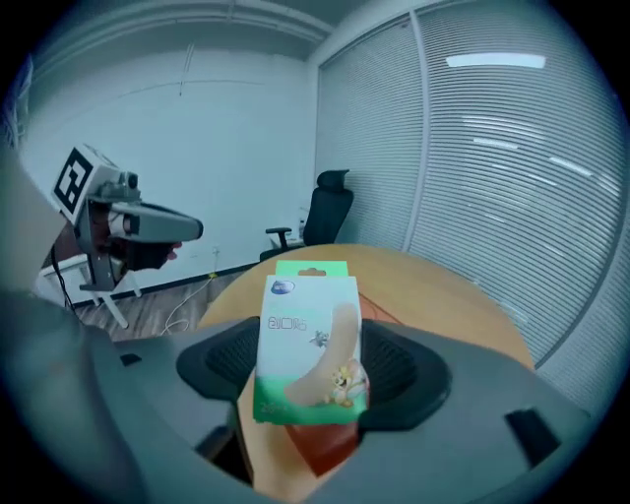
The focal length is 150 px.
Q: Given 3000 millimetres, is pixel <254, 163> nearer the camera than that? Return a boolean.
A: True
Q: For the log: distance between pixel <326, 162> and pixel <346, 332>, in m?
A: 1.54 metres.
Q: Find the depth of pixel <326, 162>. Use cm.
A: 134 centimetres.
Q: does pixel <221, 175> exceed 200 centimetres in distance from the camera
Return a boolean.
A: False
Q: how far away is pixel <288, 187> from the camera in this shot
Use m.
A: 1.71 metres.
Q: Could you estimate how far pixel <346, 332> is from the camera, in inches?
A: 3 inches.
